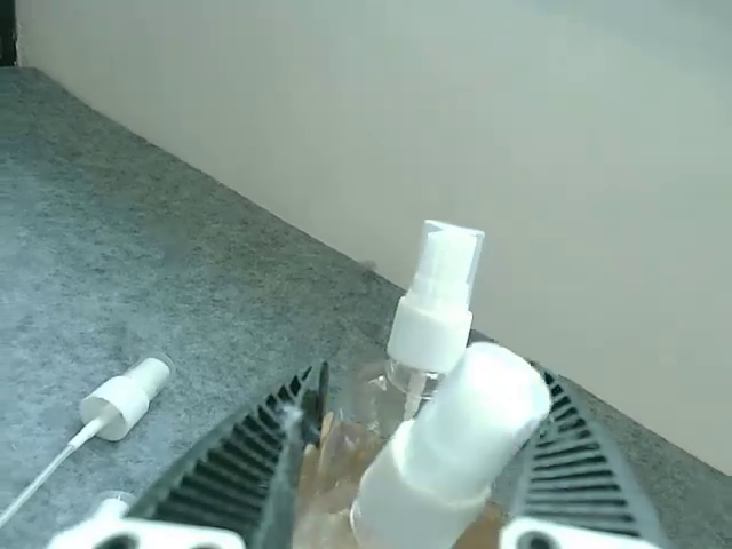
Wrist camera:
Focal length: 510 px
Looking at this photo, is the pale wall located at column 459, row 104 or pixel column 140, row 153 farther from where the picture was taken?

Pixel column 140, row 153.

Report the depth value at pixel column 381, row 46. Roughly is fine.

14 inches.

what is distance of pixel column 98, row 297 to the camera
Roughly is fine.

11 inches.

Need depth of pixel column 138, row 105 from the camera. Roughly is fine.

19 inches.

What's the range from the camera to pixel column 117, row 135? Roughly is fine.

19 inches.

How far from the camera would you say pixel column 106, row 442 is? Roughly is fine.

9 inches.

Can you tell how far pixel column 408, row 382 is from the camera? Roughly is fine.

6 inches.

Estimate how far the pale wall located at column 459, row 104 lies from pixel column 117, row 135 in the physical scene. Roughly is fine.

13 inches.

